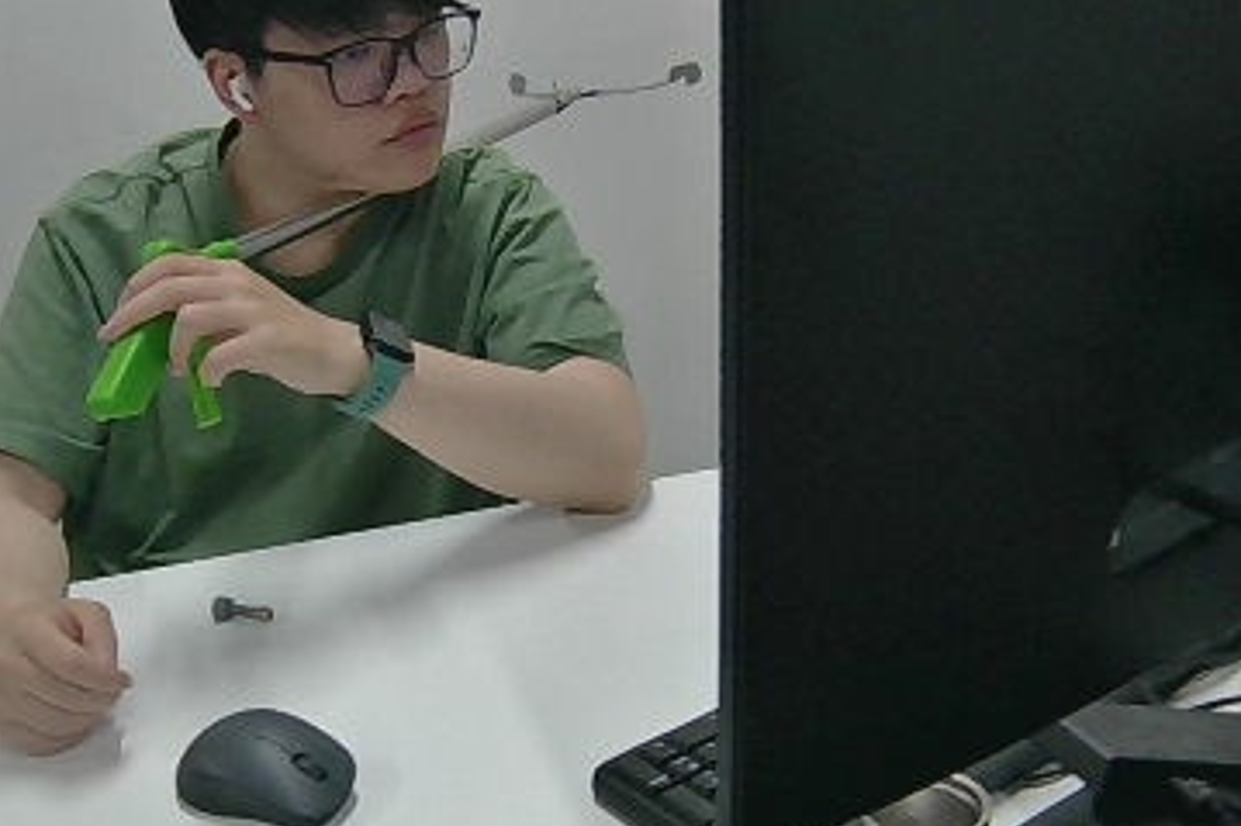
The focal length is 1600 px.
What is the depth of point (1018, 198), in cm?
51.2
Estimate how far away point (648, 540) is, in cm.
110.8
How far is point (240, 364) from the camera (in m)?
0.96
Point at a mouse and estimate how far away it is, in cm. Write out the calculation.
Pixel: (260, 765)
Edge pixels: (184, 751), (351, 781)
Size in the image = √((351 - 184)² + (781 - 751)²) = 170 px
Real size ≈ 9.5 cm
Depth = focal length × real size / size in the image = 1600 × 9.5 / 170 = 89.4 cm
